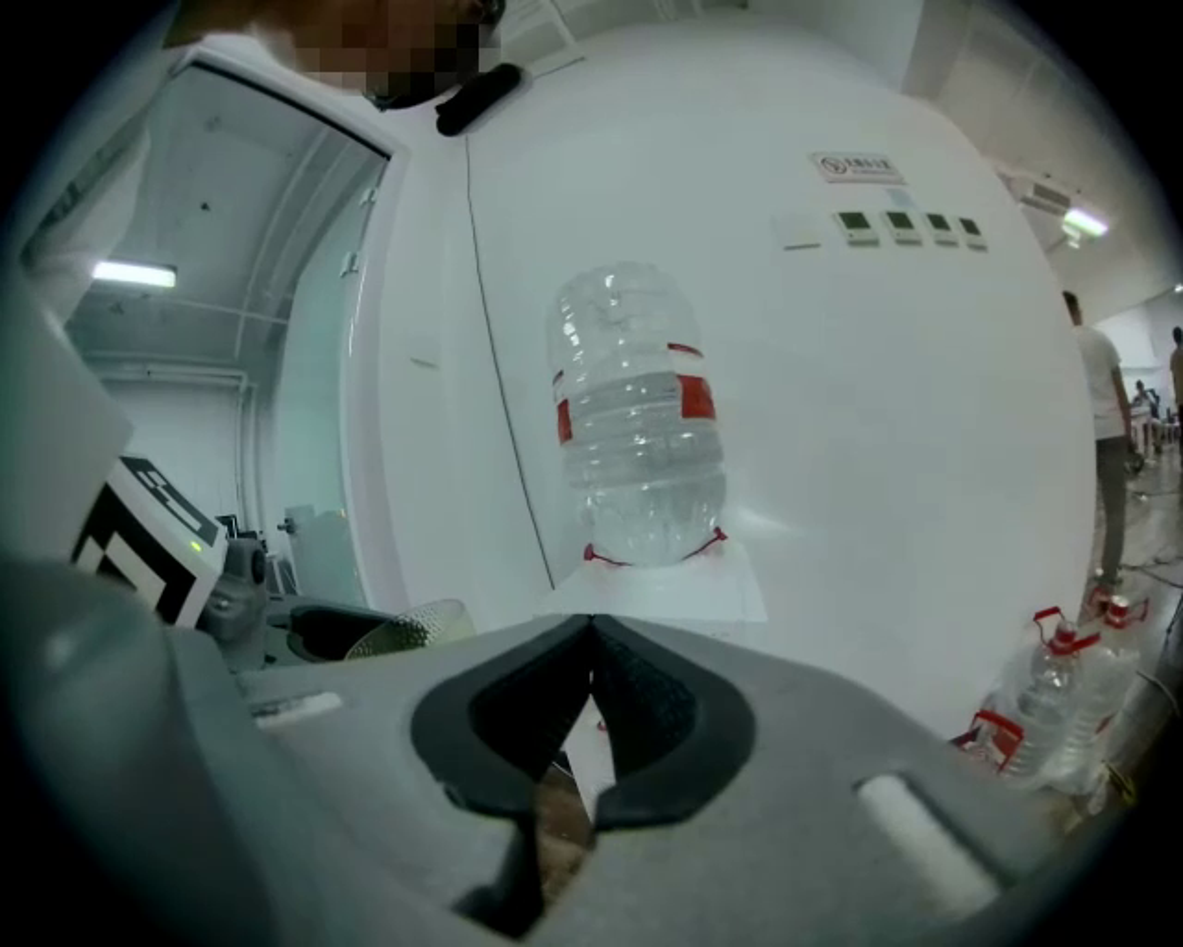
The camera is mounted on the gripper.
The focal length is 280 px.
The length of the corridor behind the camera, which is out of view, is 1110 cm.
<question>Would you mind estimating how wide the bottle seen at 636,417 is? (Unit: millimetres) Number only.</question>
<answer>221</answer>
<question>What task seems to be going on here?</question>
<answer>Possibly handling a large water bottle</answer>
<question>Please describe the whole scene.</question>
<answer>A grey gripper with dark, closed jaws fills the lower part of a fisheye view, facing a large clear bottle that stands on a white surface against a white wall. A doorway is on the left, and a row of small control panels and a sign are on the wall to the right. More clear bottles with red handles sit on the floor at the lower right, and people can be seen in the background beyond them.</answer>
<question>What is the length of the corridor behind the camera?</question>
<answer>1110 cm</answer>
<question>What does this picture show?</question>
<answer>It shows a fisheye view over a grey gripper towards a big clear water bottle in a white-walled indoor space.</answer>
